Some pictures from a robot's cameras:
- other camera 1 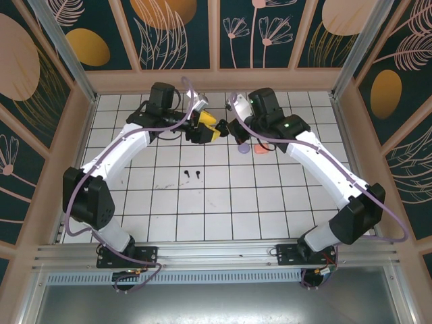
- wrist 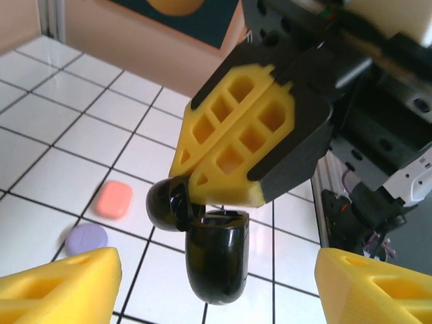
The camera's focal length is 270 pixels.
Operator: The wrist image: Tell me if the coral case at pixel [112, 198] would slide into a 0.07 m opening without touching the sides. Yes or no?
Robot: yes
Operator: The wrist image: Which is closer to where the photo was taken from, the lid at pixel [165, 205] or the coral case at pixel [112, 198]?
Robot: lid
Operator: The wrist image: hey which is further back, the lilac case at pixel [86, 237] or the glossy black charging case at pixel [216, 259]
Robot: lilac case
